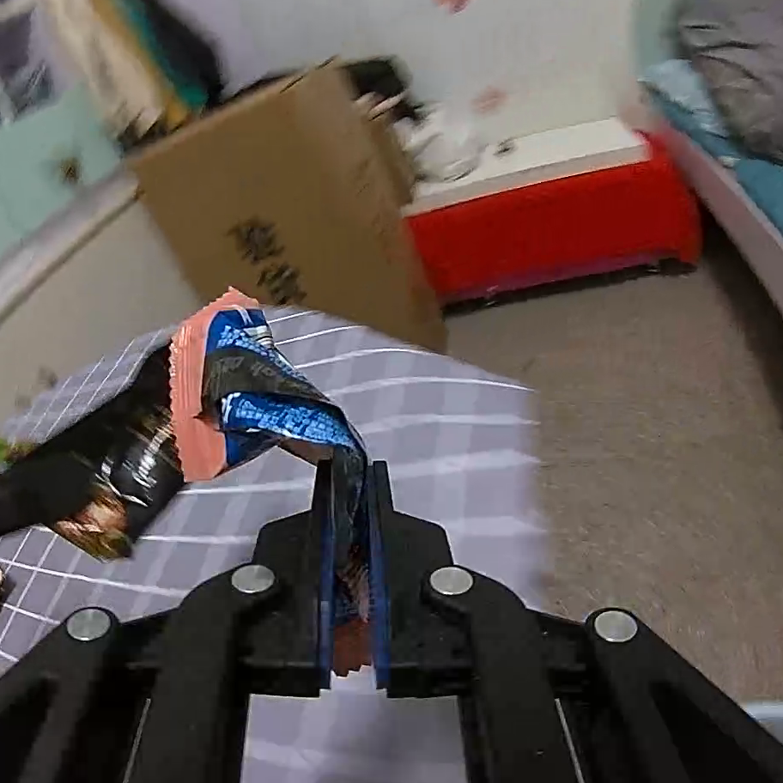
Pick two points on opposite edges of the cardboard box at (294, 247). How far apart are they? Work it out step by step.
True size: about 54.3 cm
Endpoints: (201, 296), (399, 193)
Size in the image = sqrt((399 - 201)^2 + (296 - 193)^2) = 223 px
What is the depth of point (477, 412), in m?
0.250
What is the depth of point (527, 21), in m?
1.271
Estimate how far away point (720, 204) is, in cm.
94.6
